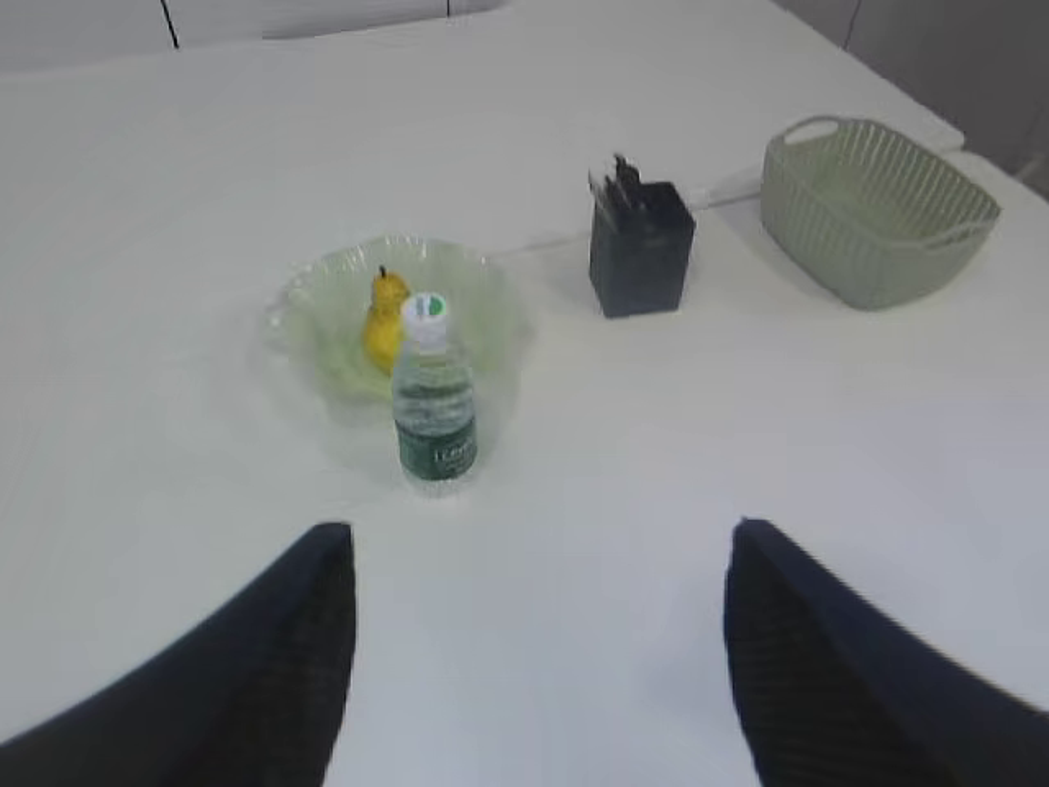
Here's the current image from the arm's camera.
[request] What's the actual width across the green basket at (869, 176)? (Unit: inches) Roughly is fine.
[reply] About 9 inches, judging by the image.
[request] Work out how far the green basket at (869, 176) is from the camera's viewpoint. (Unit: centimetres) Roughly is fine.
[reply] About 87 centimetres.
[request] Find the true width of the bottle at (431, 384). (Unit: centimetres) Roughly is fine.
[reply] Roughly 5 centimetres.
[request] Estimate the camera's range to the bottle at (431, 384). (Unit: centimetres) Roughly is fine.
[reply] 54 centimetres, roughly.
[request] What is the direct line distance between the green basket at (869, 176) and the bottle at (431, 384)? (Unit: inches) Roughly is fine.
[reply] approx 23 inches
